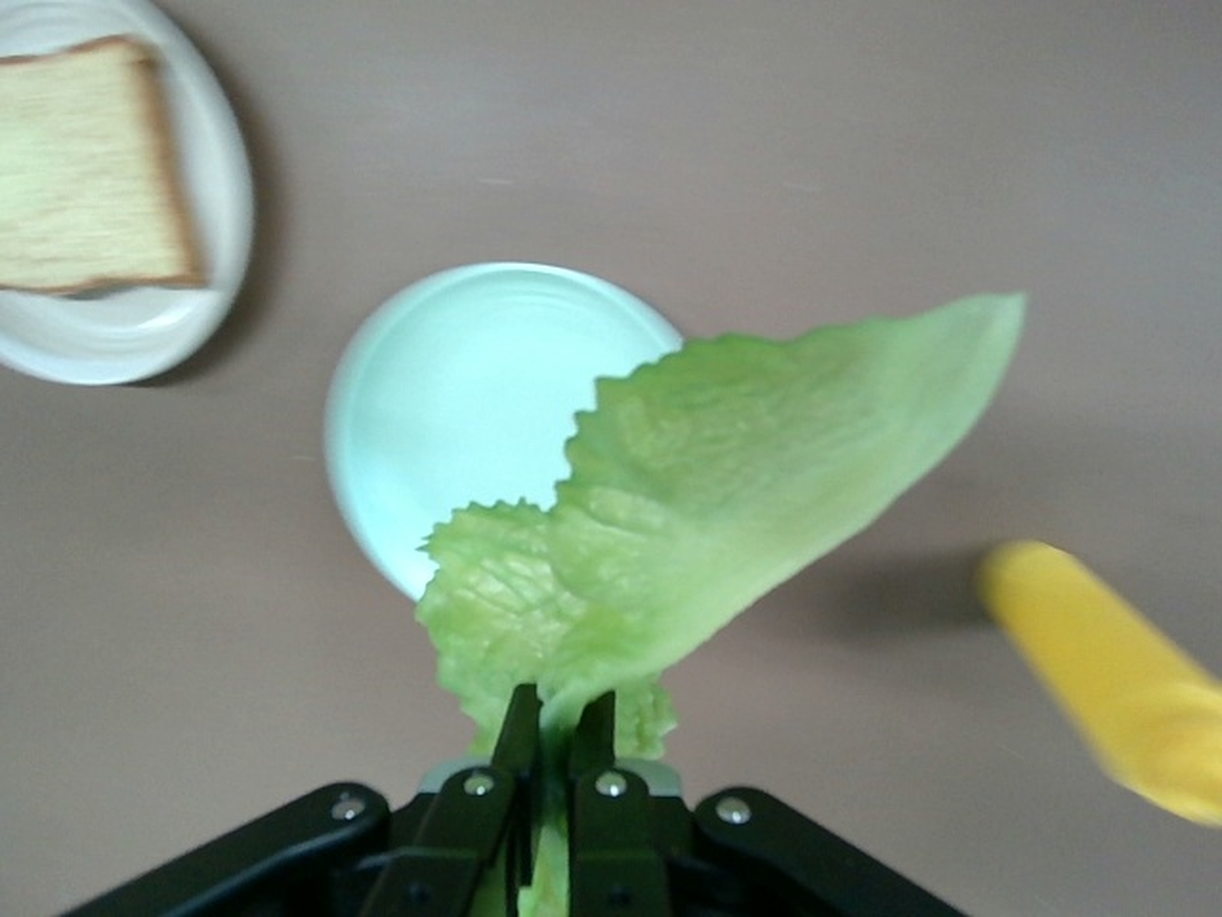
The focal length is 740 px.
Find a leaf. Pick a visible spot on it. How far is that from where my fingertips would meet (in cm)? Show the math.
Where the fingertips would meet: pixel (566, 730), depth ≈ 16.4 cm
Leaf: pixel (745, 480), depth ≈ 15.0 cm
Ahead = object depth - fingertip depth = 15.0 - 16.4 = -1.4 cm
Right of the fingertips ≈ 3.7 cm
Down from the fingertips ≈ -5.6 cm
Straight-line distance = √(ahead² + right² + down²) = √((-1.4)² + 3.7² + (-5.6)²) = 6.9 cm
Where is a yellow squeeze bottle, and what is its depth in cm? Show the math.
Position in the image: (1108, 677)
Edge pixels: (1075, 726), (1158, 628)
Size in the image = √((1158 - 1075)² + (726 - 628)²) = 128 px
Actual size ≈ 5.2 cm
Distance = focal length · actual size / size in the image = 740 · 5.2 / 128 = 30.1 cm
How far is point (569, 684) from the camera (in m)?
0.14
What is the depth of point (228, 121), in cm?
36.7
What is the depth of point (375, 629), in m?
0.44
